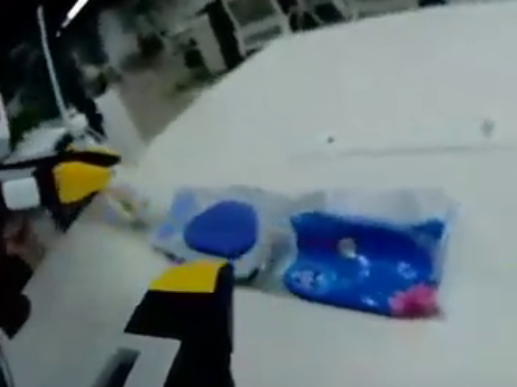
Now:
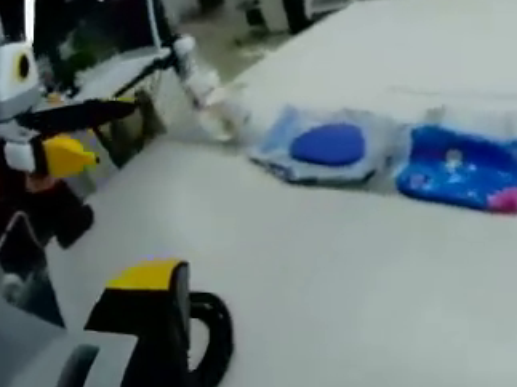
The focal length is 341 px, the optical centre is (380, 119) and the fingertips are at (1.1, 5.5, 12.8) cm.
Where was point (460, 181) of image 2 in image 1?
[355, 279]
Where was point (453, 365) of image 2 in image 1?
out of view
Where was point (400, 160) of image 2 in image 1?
[287, 253]
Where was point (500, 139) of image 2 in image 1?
[399, 224]
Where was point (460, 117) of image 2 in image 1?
[350, 199]
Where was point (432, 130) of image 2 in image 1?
[316, 217]
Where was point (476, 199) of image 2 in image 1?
[374, 303]
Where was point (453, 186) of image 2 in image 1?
[348, 286]
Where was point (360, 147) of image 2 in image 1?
[253, 232]
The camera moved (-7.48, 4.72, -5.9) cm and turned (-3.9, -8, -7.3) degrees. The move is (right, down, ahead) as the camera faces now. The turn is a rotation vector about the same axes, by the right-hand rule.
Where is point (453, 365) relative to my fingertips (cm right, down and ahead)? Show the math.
Match in image 1: out of view, so can't triangulate
Depth ~ 17.9 cm
Right of the camera ~ 4.8 cm
Down from the camera ~ 16.4 cm
Offset = (right, down, depth) - fingertips = (4.8, 16.4, 17.9) - (1.1, 5.5, 12.8) = (3.7, 10.9, 5.1) cm
Is that point where the fingertips would close? no
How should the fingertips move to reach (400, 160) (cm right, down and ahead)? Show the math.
Match in image 1: (287, 253)
Lens distortion: too large to triangulate
Depth ~ 34.2 cm
Right of the camera = (x - centre x) * depth / focal length = (400 - 380) * 34.2 / 341 = 2.0 cm
Down from the camera = (y - centre y) * depth / focal length = (160 - 119) * 34.2 / 341 = 4.1 cm
Offset = (right, down, depth) - fingertips = (2.0, 4.1, 34.2) - (1.1, 5.5, 12.8) = (0.9, -1.4, 21.4) cm
Is that point where the fingertips would close? no
